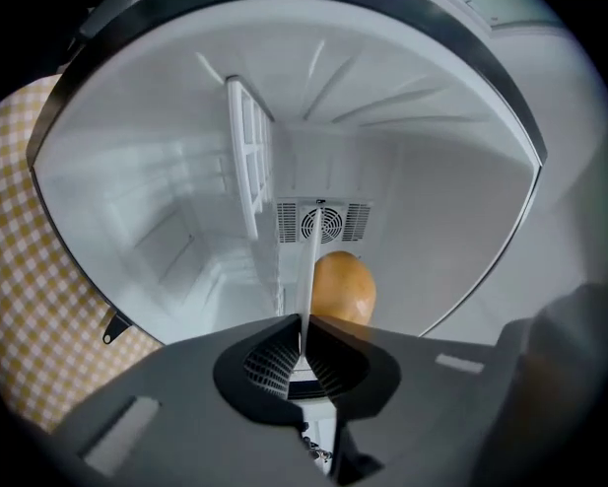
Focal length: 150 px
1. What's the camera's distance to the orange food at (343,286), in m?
0.121 m
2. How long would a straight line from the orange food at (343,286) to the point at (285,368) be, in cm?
7.6 cm
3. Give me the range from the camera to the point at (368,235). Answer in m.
0.310 m
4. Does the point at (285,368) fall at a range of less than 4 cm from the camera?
no
